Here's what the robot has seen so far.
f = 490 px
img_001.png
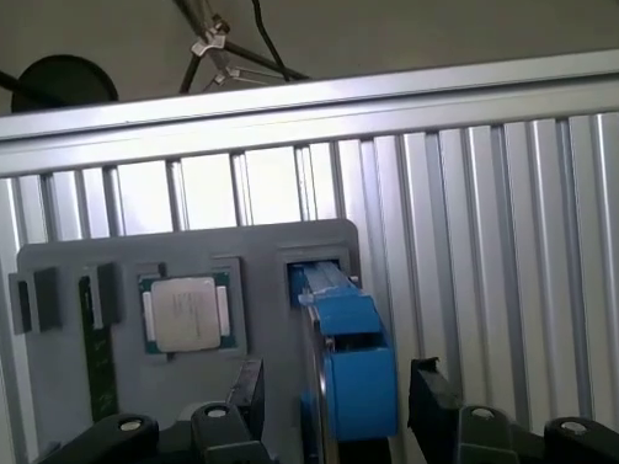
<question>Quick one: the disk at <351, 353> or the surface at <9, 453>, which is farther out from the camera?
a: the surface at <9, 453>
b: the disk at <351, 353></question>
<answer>a</answer>
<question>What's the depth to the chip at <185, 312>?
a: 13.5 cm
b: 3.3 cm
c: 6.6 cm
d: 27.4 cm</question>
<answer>d</answer>
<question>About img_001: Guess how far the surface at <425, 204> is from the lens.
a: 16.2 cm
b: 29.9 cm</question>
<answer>b</answer>
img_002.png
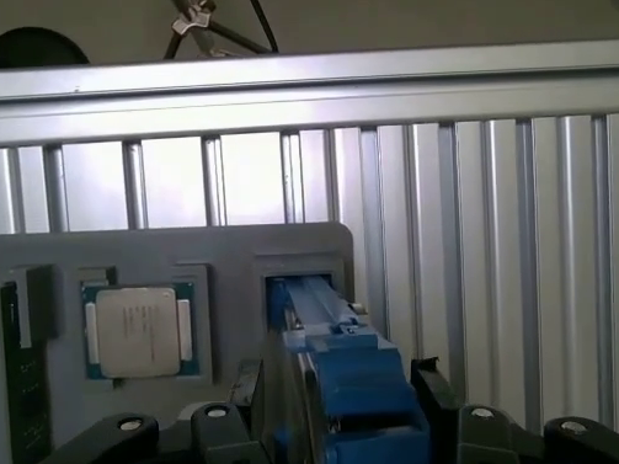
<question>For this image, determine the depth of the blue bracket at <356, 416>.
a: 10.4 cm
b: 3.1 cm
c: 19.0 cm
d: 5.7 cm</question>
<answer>a</answer>
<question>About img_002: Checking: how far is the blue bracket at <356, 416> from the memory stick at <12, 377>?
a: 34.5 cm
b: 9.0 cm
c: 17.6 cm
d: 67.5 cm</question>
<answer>c</answer>
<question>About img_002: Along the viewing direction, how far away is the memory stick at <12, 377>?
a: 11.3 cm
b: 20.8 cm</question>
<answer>b</answer>
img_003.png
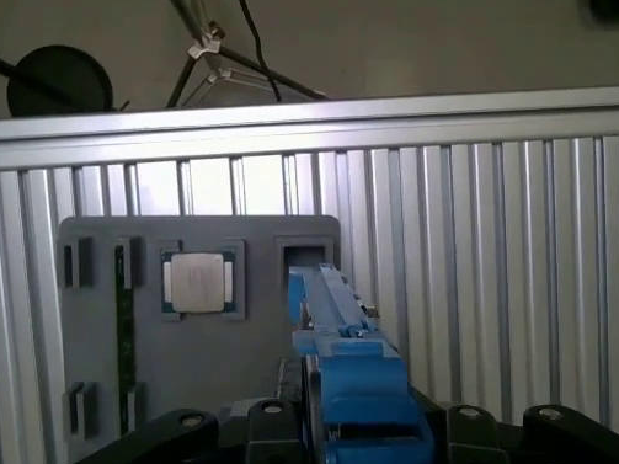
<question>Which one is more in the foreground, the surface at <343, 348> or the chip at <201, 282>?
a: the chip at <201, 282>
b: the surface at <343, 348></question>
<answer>b</answer>
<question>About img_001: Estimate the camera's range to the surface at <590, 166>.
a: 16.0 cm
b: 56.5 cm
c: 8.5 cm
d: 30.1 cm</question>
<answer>d</answer>
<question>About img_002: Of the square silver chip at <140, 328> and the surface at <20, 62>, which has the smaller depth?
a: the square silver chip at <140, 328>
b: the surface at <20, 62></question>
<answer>a</answer>
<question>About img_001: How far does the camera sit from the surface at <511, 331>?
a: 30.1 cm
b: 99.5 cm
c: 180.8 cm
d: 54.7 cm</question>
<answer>a</answer>
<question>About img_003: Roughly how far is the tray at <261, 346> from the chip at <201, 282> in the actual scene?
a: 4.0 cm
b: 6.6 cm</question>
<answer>b</answer>
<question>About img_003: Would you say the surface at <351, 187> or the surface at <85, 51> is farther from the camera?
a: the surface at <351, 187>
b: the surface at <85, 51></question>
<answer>b</answer>
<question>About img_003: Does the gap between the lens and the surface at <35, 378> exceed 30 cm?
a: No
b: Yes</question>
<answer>b</answer>
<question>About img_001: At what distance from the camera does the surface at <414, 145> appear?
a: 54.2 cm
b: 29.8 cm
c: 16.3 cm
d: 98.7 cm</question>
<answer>b</answer>
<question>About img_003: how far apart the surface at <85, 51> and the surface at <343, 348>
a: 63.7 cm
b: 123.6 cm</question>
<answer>b</answer>
